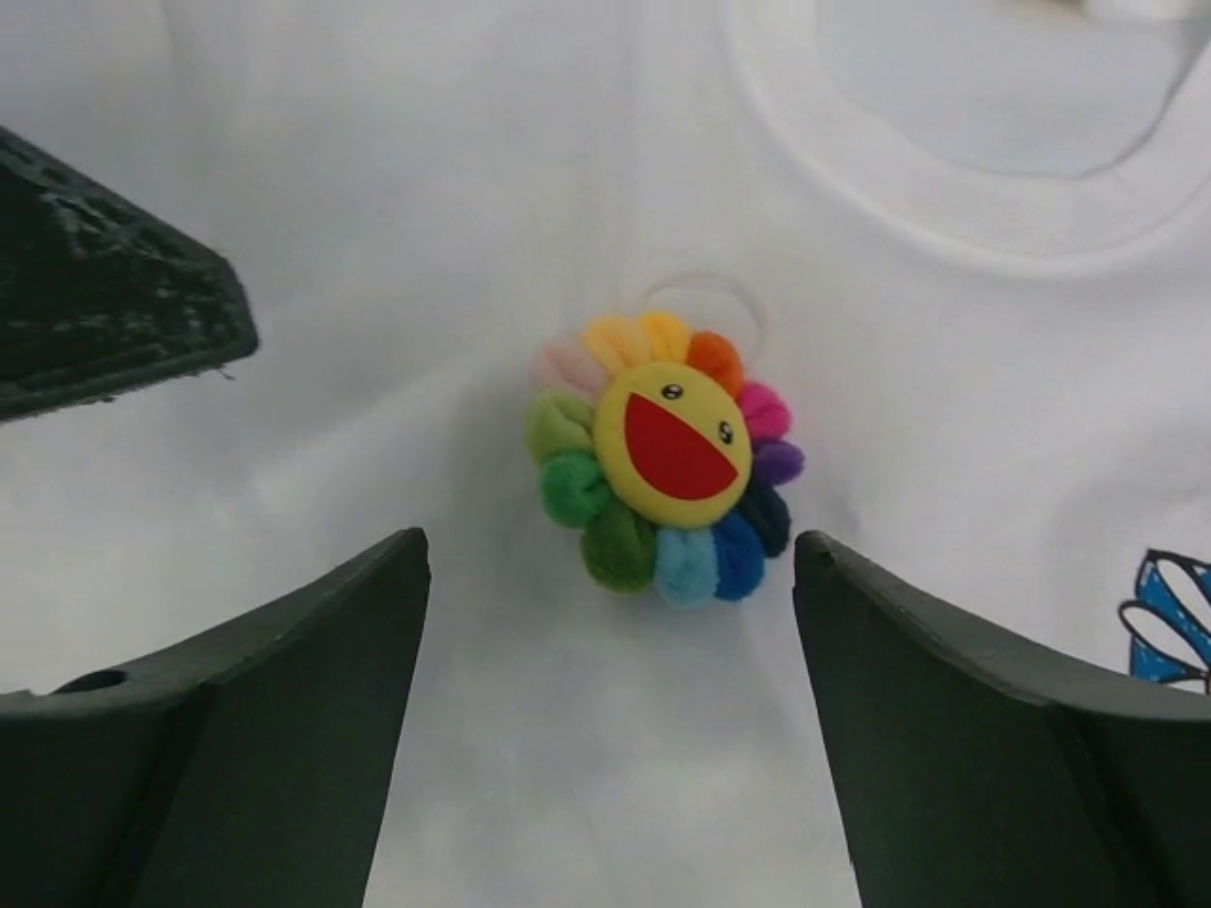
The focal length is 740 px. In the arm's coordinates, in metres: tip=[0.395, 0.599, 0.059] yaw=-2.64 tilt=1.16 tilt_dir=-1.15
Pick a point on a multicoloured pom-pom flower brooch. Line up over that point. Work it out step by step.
Multicoloured pom-pom flower brooch: at (663, 453)
Where the gripper would land: (601, 548)
Offset right in the image ~ 0.013 m
Offset up in the image ~ 0.021 m
Image right, in the arm's axes = (cos(yaw), sin(yaw)) = (cos(-2.64), sin(-2.64)) = (-0.877, -0.481)
Image up, in the arm's axes = (-sin(yaw), cos(yaw)) = (0.481, -0.877)
Move = offset right * image right + offset up * image up = 0.013 * (-0.877, -0.481) + 0.021 * (0.481, -0.877) = (-0.001, -0.025) m
Goal = tip + move = (0.395, 0.599) + (-0.001, -0.025) = (0.394, 0.574) m
Length of the move = sqrt((-0.001)**2 + (-0.025)**2) = 0.025 m
Lined up already (within 0.02 m)? 0.025 >= 0.02, so no
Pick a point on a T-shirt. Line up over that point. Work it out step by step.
T-shirt: at (430, 184)
Where the gripper would land: (601, 548)
Offset right in the image ~ -0.042 m
Offset up in the image ~ 0.092 m
Image right, in the arm's axes = (cos(yaw), sin(yaw)) = (cos(-2.64), sin(-2.64)) = (-0.877, -0.481)
Image up, in the arm's axes = (-sin(yaw), cos(yaw)) = (0.481, -0.877)
Move = offset right * image right + offset up * image up = -0.042 * (-0.877, -0.481) + 0.092 * (0.481, -0.877) = (0.081, -0.060) m
Goal = tip + move = (0.395, 0.599) + (0.081, -0.060) = (0.476, 0.539) m
Length of the move = sqrt(0.081**2 + (-0.060)**2) = 0.101 m
Lined up already (within 0.02 m)? 0.101 >= 0.02, so no
